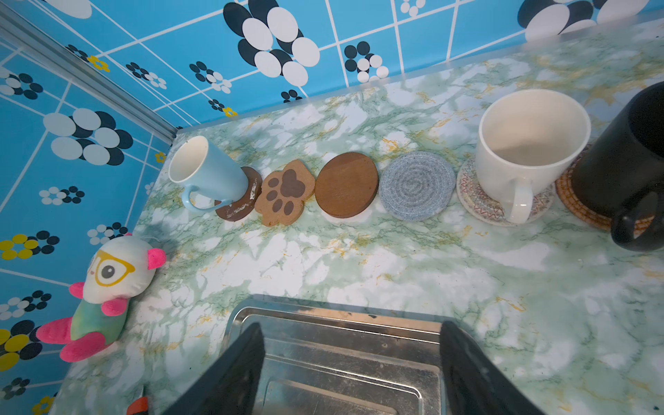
Operator: If the robot pushed the light blue cup at (208, 173) sideways toward the black cup at (619, 172), would it push to the right or left, as seen by the camera?
1) left
2) right
Robot: 2
Operator: The black cup at (619, 172) should sit in the middle of the final image. Adding canvas is not allowed, only trimming: which side, left or right?
1) left
2) right
Robot: 1
Operator: Of the light blue cup at (208, 173) and the black cup at (619, 172), is the black cup at (619, 172) the one that isn't nearer the camera?
1) no
2) yes
Robot: 1
Operator: Which vertical rule-of-thirds line is the light blue cup at (208, 173) farther from: left or right?
1) left
2) right
Robot: 2
